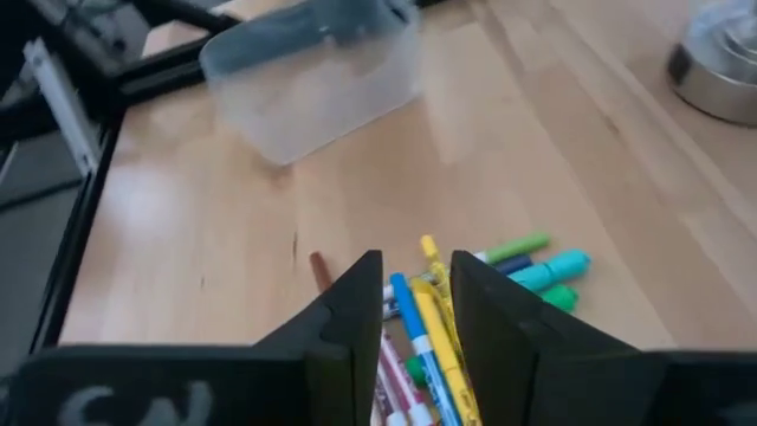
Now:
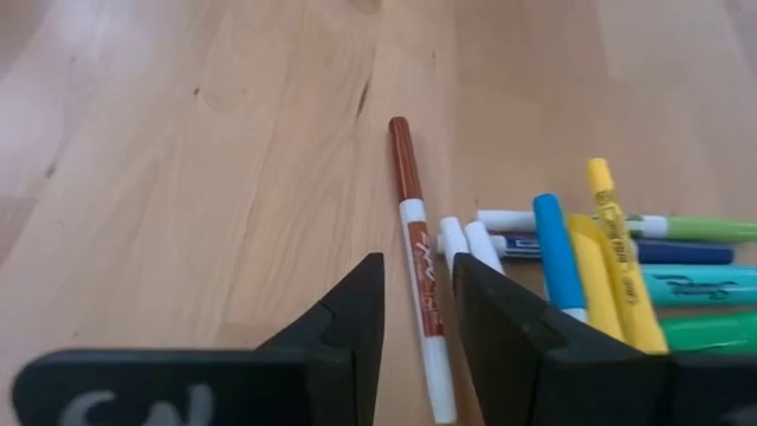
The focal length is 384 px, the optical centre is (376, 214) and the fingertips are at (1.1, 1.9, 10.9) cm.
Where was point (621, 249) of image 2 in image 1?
[442, 289]
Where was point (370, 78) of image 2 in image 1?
[296, 231]
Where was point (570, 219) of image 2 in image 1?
[411, 283]
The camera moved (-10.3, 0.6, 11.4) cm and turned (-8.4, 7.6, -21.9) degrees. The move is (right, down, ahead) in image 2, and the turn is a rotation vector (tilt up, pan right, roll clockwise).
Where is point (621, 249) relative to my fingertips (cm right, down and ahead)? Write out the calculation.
Match in image 1: (442, 289)
Lens distortion: small
Without the rotation = (442, 289) rotated by (8.4, -7.6, 21.9) degrees = (370, 242)
Disparity in x = 370 - 621 = -251 px
Pixels from centre = 370 - 376 = -6 px
Depth = (focal length × move right - pixels from centre × move ahead) / disparity = (384 × (-10.3) - (-6) × 11.4) / (-251) = (-3955.2 - (-68.4)) / (-251) = -3886.8 / (-251) = 15.5 cm
Right of the camera = (x - centre x) × depth / focal length = (621 - 376) × 15.5 / 384 = 9.9 cm
Down from the camera = (y - centre y) × depth / focal length = (249 - 214) × 15.5 / 384 = 1.4 cm
From the fingertips = (right, down, depth) - fingertips = (9.9, 1.4, 15.5) - (1.1, 1.9, 10.9) = (8.8, -0.5, 4.6) cm
If I closed now, would that point be between the fingertips? no
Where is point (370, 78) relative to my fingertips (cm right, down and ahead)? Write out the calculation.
Match in image 1: (296, 231)
Lens distortion: small
Without the rotation = (296, 231) rotated by (8.4, -7.6, 21.9) degrees = (251, 133)
Disparity in x = 251 - 370 = -119 px
Pixels from centre = 251 - 376 = -125 px
Depth = (focal length × move right - pixels from centre × move ahead) / disparity = (384 × (-10.3) - (-125) × 11.4) / (-119) = (-3955.2 - (-1425)) / (-119) = -2530.2 / (-119) = 21.3 cm
Right of the camera = (x - centre x) × depth / focal length = (370 - 376) × 21.3 / 384 = -0.3 cm
Down from the camera = (y - centre y) × depth / focal length = (78 - 214) × 21.3 / 384 = -7.5 cm
From the fingertips = (right, down, depth) - fingertips = (-0.3, -7.5, 21.3) - (1.1, 1.9, 10.9) = (-1.4, -9.4, 10.4) cm
If I closed now, would that point be between the fingertips? no
